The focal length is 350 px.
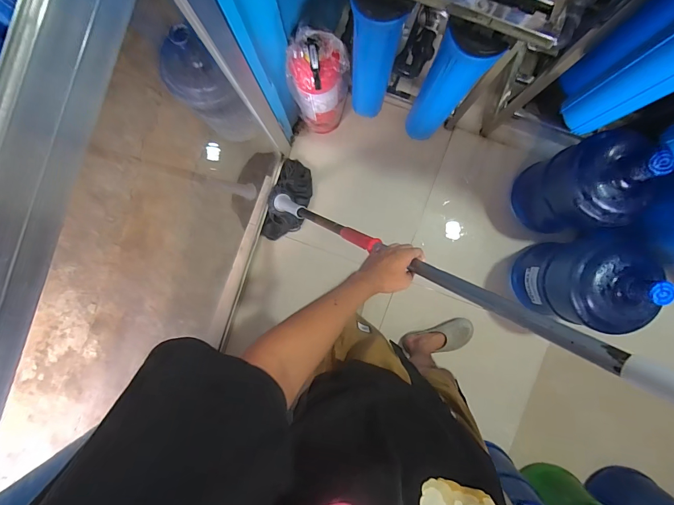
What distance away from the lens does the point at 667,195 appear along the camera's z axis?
0.94 m

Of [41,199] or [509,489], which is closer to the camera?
[41,199]

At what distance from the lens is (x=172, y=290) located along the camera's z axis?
131.7cm

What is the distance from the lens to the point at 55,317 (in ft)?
4.08

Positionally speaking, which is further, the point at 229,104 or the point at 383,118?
the point at 383,118

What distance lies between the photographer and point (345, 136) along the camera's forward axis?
4.350ft

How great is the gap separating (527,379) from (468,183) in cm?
74.5

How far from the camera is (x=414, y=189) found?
1289mm

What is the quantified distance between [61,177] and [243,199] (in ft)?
3.02

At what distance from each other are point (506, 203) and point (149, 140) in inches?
53.58

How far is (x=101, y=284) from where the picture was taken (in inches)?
51.30

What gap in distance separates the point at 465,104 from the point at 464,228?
47.0cm

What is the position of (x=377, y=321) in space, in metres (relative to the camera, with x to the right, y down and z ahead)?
(0.147, 0.249, 1.277)

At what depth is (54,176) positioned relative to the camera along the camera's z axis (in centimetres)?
36.8

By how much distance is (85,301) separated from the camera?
128.7cm

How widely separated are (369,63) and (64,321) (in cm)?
132.9

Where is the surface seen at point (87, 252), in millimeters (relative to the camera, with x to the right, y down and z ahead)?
(-923, -1, 1303)

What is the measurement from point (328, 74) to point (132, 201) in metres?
0.89

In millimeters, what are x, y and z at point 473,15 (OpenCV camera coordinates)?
(237, -413, 613)

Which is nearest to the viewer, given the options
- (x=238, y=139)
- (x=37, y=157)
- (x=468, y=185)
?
(x=37, y=157)

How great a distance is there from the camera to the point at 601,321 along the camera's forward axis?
0.92m

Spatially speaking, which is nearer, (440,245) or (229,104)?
(229,104)

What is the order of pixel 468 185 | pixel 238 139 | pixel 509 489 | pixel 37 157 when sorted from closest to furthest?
1. pixel 37 157
2. pixel 509 489
3. pixel 238 139
4. pixel 468 185
